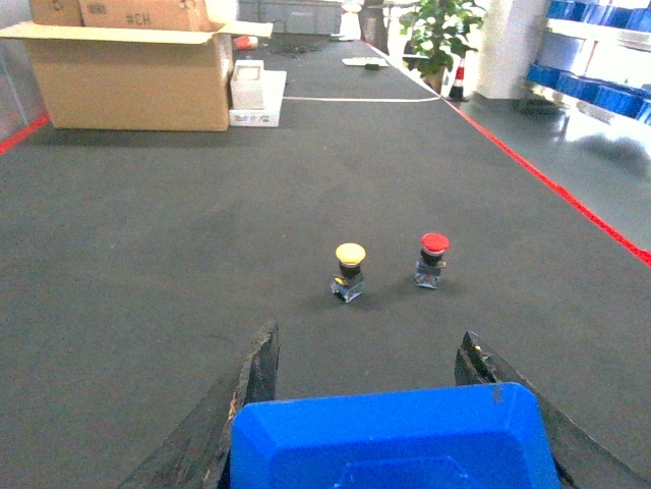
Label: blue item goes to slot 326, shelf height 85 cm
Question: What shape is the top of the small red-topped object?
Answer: Round

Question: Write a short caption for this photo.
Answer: Gripper holding a blue object above a dark surface

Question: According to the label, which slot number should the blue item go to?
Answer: The blue item should go to slot 326.

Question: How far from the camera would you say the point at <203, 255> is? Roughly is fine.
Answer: 67 cm.

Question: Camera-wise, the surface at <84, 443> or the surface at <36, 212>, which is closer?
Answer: The surface at <84, 443>.

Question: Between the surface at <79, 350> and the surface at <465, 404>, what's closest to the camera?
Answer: The surface at <465, 404>.

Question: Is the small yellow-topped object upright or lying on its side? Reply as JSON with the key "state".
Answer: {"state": "upright"}

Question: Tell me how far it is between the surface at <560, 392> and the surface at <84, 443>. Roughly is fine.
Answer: 51 cm.

